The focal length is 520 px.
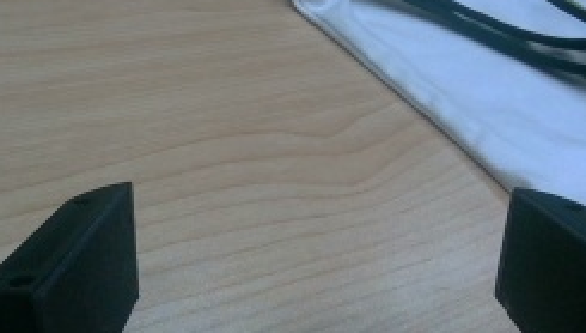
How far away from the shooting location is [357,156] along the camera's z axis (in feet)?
0.604

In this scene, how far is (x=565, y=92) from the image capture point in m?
0.222

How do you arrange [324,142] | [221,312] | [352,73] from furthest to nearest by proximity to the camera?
[352,73] → [324,142] → [221,312]

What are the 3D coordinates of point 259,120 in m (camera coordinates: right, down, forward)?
(-0.013, -0.017, 0.194)

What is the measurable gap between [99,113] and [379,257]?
0.372 ft

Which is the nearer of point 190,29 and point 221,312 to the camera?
point 221,312

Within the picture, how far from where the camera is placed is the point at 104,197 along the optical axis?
89 mm

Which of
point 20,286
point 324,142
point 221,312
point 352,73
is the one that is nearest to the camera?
point 20,286

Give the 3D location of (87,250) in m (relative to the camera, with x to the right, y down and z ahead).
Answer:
(-0.031, 0.013, 0.076)

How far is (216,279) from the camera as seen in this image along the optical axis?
141 mm

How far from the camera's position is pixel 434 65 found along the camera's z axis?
0.228 metres

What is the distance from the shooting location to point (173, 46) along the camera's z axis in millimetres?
227

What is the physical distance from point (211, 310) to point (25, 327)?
75mm

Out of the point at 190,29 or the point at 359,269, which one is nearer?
the point at 359,269

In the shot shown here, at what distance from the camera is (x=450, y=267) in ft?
0.501

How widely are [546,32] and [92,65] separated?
21.0cm

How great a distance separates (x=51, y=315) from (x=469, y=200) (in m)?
0.142

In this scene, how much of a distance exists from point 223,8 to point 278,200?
13.1 centimetres

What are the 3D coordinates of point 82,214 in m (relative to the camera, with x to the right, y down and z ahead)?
(-0.035, 0.008, 0.083)

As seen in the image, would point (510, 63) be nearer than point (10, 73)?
No

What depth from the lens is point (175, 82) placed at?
0.208m

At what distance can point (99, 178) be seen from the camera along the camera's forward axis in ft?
0.540

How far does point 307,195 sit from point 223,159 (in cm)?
3.2
